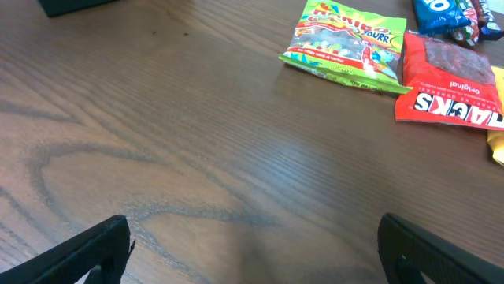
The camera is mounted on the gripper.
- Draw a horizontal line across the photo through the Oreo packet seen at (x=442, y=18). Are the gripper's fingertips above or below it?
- Below.
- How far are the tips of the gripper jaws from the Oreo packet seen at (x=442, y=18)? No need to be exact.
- 0.42 metres.
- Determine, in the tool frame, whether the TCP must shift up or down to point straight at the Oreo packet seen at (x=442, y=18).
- Up.
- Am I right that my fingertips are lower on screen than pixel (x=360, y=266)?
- No.
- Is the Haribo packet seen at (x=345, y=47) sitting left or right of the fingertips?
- Right.
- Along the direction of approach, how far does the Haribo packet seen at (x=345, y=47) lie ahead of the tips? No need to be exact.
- 0.24 metres.
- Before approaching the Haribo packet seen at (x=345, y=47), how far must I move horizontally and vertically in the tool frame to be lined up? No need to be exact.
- Right 0.11 metres, up 0.05 metres.
